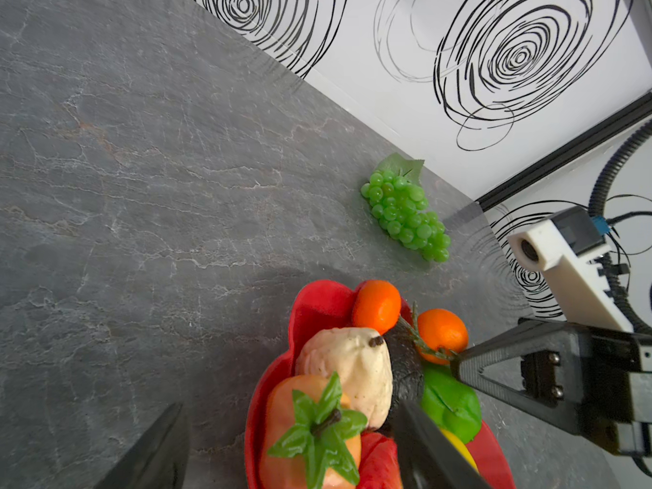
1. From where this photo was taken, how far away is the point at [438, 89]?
Roughly 0.646 meters.
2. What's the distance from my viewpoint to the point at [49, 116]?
Roughly 0.206 meters.
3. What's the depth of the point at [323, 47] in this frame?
Roughly 0.542 meters.
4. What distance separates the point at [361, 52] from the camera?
Roughly 0.561 meters.
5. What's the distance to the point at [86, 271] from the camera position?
Roughly 0.182 meters.
